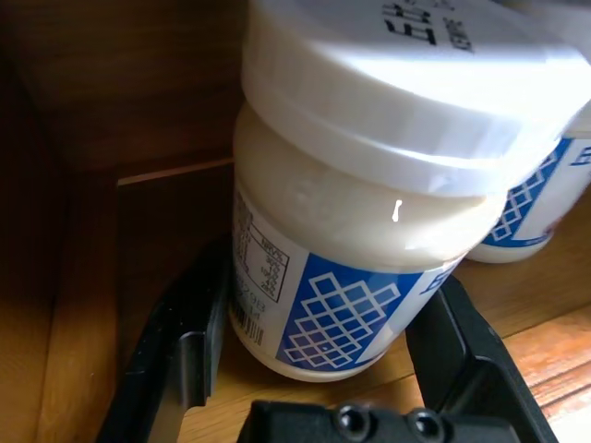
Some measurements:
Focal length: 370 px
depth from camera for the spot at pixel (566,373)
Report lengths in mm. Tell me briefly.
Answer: Maybe 113 millimeters.
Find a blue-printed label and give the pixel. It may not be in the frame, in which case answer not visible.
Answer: (340,312)
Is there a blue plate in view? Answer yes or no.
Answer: no
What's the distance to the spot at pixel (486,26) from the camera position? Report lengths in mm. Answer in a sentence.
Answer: I'd say 61 millimeters.
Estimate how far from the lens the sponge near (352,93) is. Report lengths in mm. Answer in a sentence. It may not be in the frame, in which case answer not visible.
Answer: not visible
